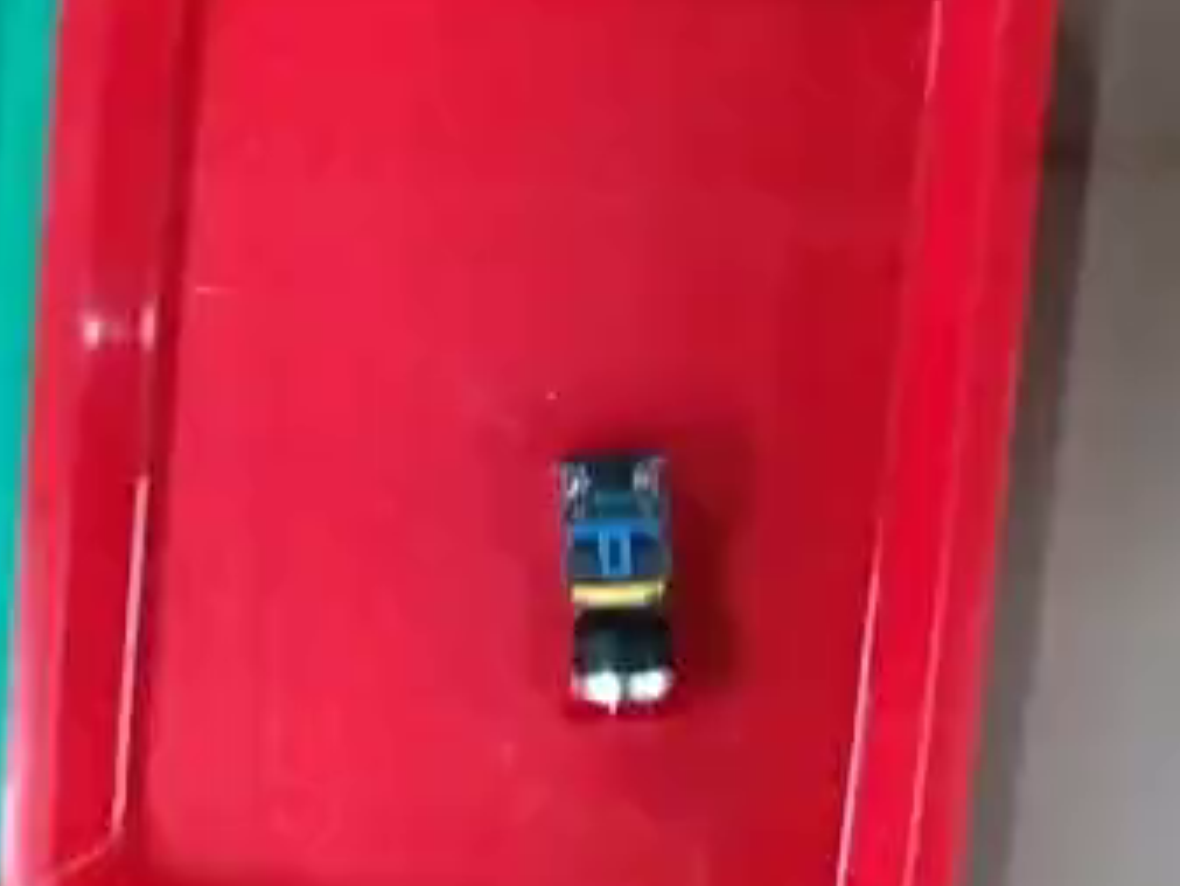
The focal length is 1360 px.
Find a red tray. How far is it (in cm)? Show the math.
Position in the image: (505, 138)
Edges: (40, 379), (1003, 459)
Span in the image = √((1003 − 40)² + (459 − 379)²) = 966 px
True span ≈ 26.0 cm
Distance = focal length × true span / span in the image = 1360 × 26.0 / 966 = 36.6 cm
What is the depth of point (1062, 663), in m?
0.390
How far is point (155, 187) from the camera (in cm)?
39.0
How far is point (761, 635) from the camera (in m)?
0.391
